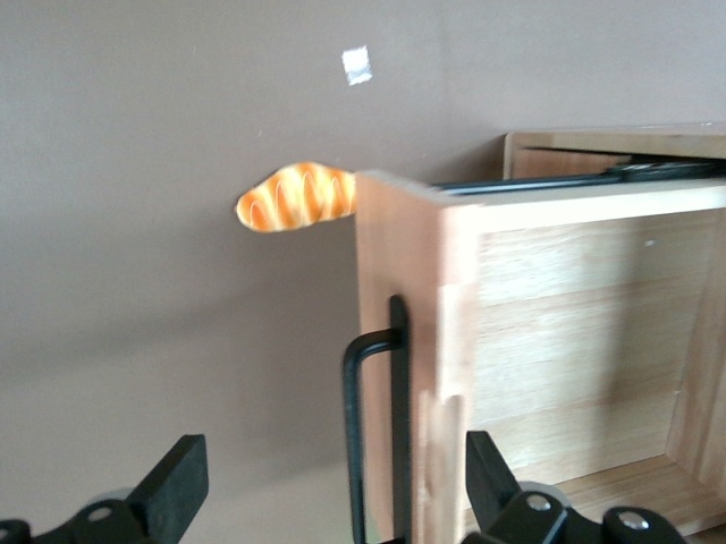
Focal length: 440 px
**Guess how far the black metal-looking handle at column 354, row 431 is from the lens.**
250 mm, roughly.

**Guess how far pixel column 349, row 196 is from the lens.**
449 mm, roughly.

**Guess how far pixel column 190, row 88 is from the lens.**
407 mm, roughly.

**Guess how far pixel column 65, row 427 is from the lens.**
473 mm, roughly.

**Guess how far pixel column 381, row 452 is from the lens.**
331 mm, roughly.

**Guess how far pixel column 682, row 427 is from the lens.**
407 mm, roughly.

